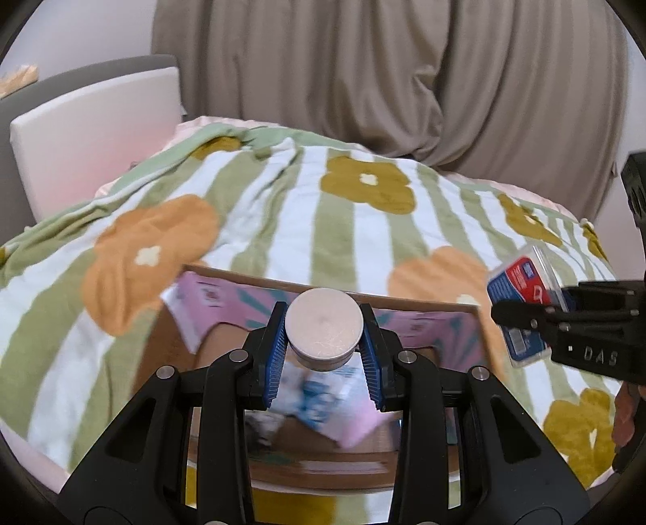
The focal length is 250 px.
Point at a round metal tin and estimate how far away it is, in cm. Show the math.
Location: (323, 329)
Edges: (287, 311), (357, 346)
Span in the image = sqrt((357 - 287)^2 + (346 - 311)^2) = 78 px
True span: about 3.3 cm
Depth = focal length * true span / span in the image = 250 * 3.3 / 78 = 10.6 cm
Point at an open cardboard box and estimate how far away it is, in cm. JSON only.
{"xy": [419, 306], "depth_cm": 24.3}
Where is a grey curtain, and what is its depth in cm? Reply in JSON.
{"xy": [383, 72], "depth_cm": 71.4}
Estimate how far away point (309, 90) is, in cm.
84.1
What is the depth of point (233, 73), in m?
0.836
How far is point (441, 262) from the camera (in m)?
0.452
